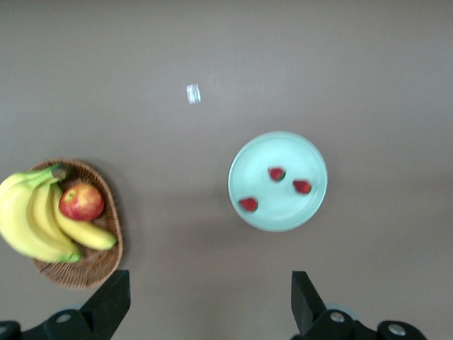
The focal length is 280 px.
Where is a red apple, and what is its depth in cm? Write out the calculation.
Position in the image: (81, 202)
Opposite edges: (64, 193), (102, 212)
Size in the image = √((102 - 64)² + (212 - 193)²) = 42 px
True size ≈ 7.8 cm
Distance from the camera = focal length × true size / size in the image = 280 × 7.8 / 42 = 52.0 cm
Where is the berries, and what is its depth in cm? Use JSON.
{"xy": [249, 205], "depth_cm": 55.2}
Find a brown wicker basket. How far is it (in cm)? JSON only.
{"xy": [107, 191], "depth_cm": 54.9}
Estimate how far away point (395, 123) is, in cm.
55.2
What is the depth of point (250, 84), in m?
0.545
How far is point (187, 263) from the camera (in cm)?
60.2
